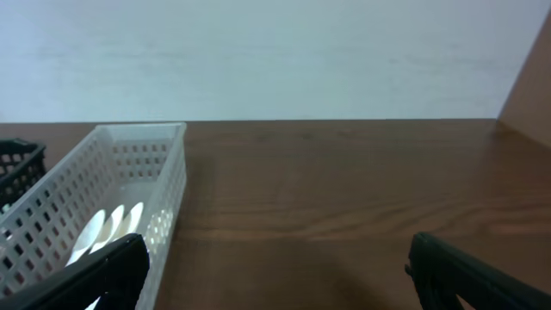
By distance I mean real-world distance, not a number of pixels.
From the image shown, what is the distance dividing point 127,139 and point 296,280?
0.939 ft

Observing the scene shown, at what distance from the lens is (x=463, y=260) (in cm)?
7.1

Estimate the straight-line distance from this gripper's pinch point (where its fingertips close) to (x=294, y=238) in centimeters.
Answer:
24.3

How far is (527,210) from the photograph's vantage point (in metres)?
0.373

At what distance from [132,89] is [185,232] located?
0.380m

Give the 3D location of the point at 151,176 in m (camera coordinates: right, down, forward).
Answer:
(-0.180, 0.034, 0.413)

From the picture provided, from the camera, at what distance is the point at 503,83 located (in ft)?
2.006

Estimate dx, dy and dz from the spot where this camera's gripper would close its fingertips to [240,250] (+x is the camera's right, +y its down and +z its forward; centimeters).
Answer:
(-3.6, 7.3, 21.7)

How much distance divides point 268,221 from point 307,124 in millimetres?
312

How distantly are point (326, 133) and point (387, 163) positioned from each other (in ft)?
0.461

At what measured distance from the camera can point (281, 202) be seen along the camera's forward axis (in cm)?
38.3

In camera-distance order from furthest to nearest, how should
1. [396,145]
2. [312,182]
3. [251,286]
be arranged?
[396,145] > [312,182] > [251,286]

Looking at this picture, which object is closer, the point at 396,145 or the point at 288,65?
the point at 396,145

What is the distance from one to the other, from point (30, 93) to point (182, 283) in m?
0.562

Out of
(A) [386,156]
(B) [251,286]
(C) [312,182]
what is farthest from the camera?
(A) [386,156]

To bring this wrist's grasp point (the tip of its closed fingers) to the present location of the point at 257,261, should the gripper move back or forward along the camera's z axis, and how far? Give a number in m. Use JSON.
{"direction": "forward", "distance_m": 0.204}

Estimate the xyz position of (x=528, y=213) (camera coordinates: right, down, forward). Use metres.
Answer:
(0.340, 0.080, 0.368)

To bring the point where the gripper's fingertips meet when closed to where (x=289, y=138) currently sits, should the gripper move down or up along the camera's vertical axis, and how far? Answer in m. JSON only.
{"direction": "up", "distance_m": 0.066}

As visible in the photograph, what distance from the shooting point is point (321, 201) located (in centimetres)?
38.6

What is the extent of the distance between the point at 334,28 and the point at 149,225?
1.597 ft

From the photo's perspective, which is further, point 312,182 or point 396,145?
point 396,145

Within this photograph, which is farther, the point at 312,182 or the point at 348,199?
the point at 312,182

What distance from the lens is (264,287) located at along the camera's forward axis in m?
0.273

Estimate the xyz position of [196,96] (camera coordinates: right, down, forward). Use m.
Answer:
(-0.161, -0.120, 0.591)

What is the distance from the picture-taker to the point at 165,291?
0.267 m

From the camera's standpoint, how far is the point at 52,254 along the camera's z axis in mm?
273

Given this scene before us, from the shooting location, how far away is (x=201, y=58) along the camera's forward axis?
0.550 meters
